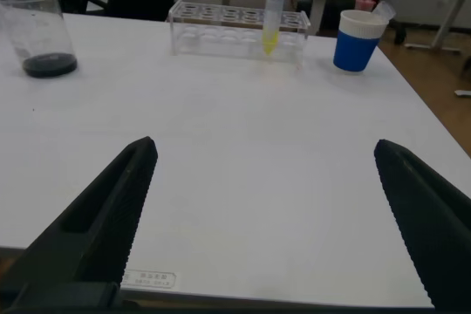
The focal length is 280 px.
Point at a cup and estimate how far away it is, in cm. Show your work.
Pixel: (364, 24)
Edge pixels: (338, 38), (376, 44)
Span in pixels = √((376 - 338)² + (44 - 38)²) = 38 px
True span ≈ 6.3 cm
Distance = focal length × true span / span in pixels = 280 × 6.3 / 38 = 46.4 cm
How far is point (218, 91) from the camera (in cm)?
43.3
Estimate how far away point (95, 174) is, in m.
0.289
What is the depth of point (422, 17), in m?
3.162
